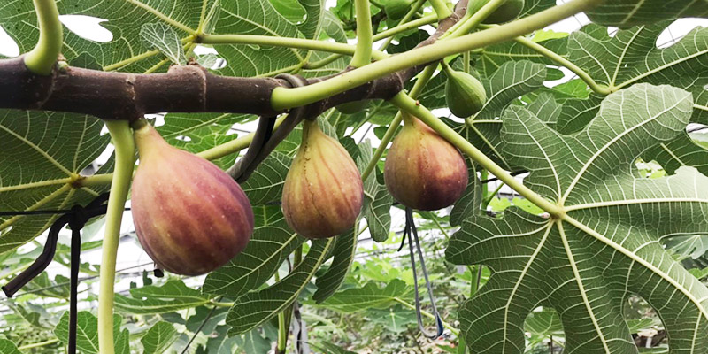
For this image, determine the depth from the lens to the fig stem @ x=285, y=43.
583 millimeters

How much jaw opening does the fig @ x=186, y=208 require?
50 millimeters

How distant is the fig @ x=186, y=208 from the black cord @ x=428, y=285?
307 millimeters

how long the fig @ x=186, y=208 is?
74 millimeters

